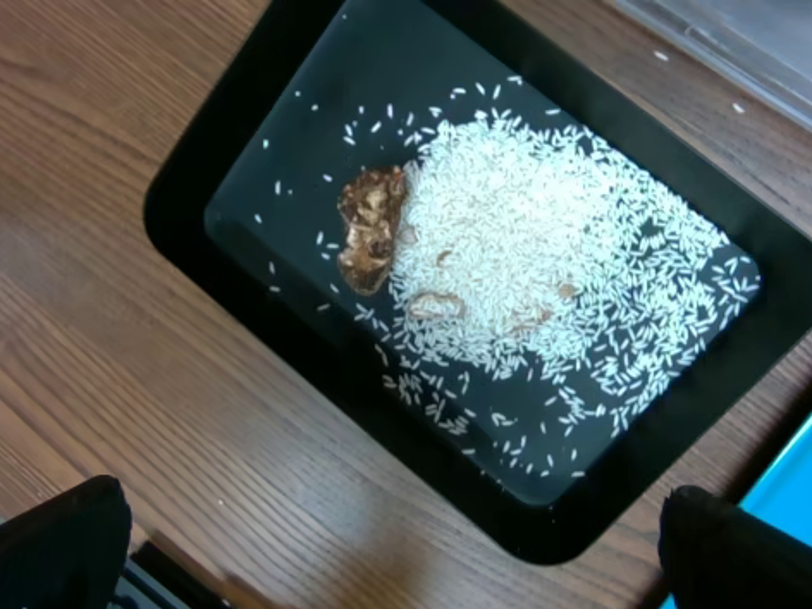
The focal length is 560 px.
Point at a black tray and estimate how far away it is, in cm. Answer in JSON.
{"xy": [286, 100], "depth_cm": 29.3}
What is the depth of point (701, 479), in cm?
27.7
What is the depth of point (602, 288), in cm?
27.2
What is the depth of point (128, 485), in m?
0.35
